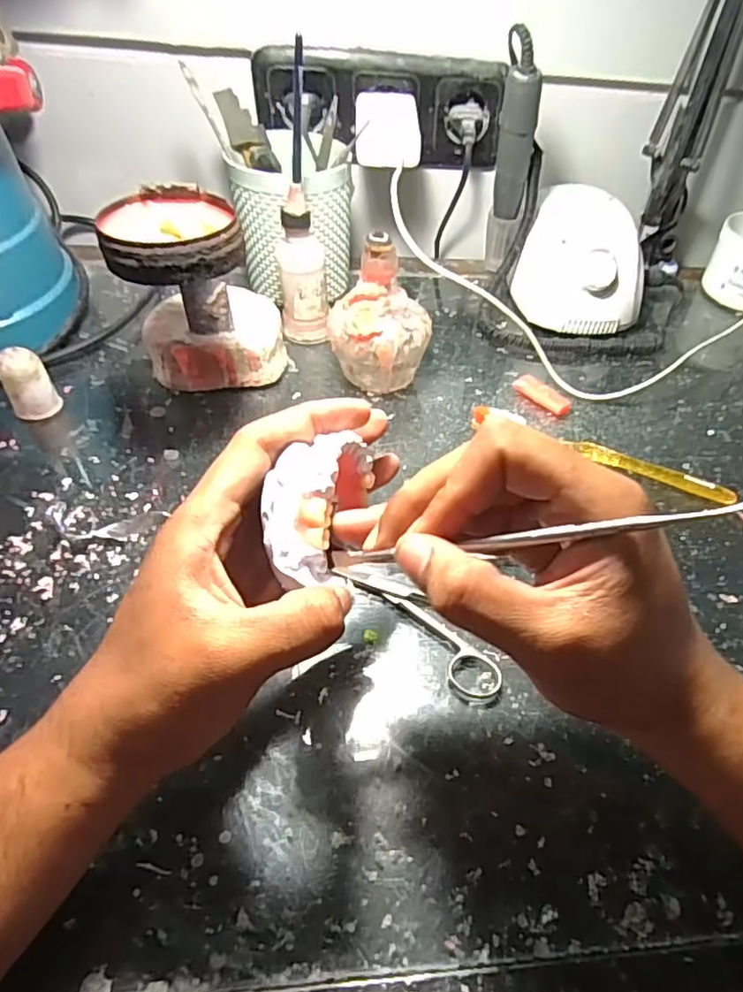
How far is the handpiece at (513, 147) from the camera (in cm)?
48.7
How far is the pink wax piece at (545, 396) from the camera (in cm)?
47.0
